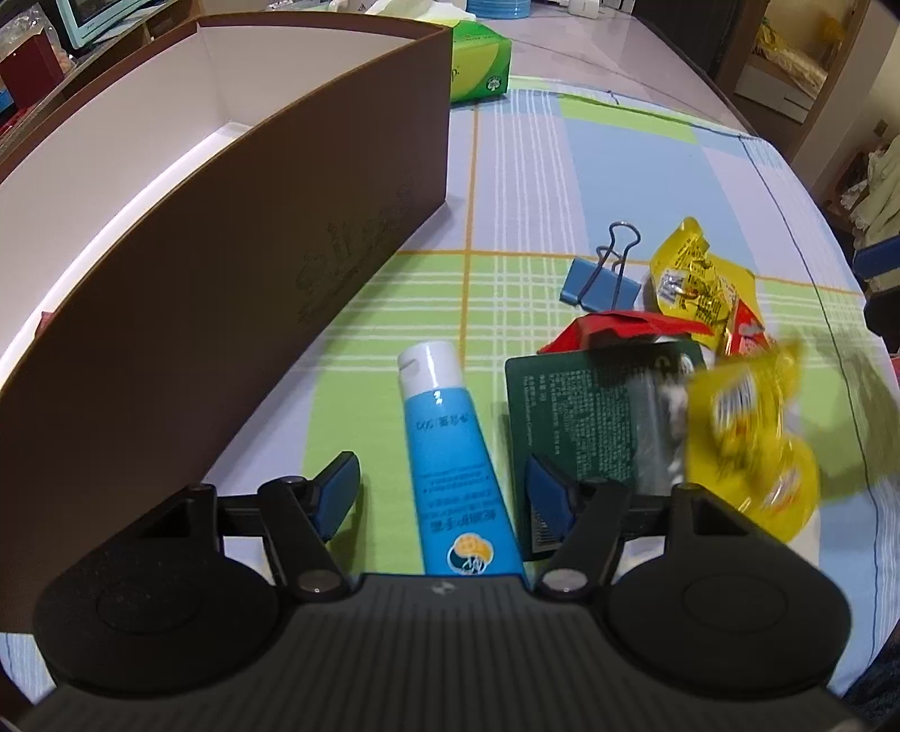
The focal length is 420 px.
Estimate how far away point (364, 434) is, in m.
0.186
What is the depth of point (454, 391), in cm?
17.2
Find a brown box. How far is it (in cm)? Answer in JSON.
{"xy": [204, 204], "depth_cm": 10.8}
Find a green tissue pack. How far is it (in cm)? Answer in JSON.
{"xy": [479, 75], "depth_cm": 29.0}
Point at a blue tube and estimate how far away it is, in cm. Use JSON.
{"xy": [467, 535], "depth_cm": 15.3}
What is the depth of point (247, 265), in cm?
14.0
